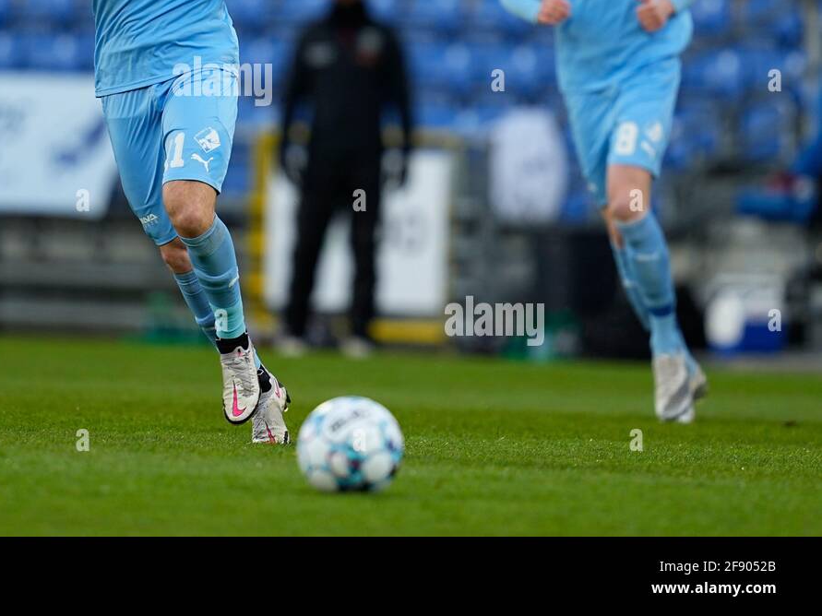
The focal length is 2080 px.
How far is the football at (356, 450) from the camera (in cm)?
584.0
